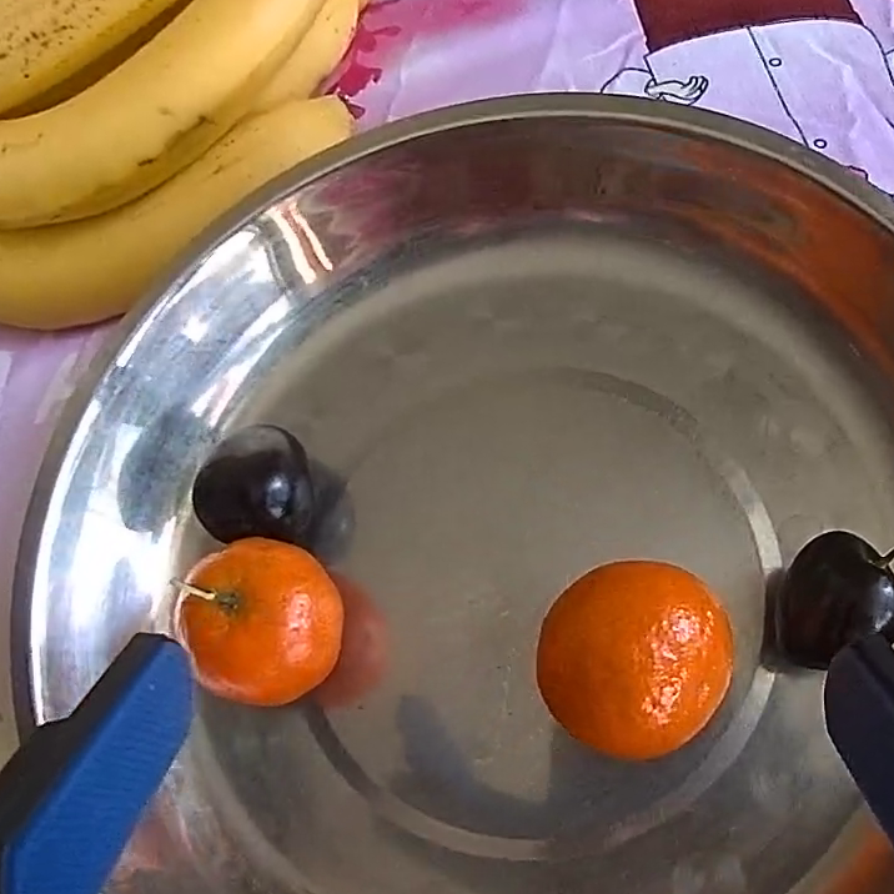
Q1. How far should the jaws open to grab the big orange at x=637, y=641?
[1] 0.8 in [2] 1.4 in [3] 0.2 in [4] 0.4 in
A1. [2]

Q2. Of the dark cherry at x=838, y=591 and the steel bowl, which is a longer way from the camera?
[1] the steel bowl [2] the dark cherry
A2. [1]

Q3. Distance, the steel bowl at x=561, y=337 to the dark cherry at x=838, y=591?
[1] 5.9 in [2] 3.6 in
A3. [2]

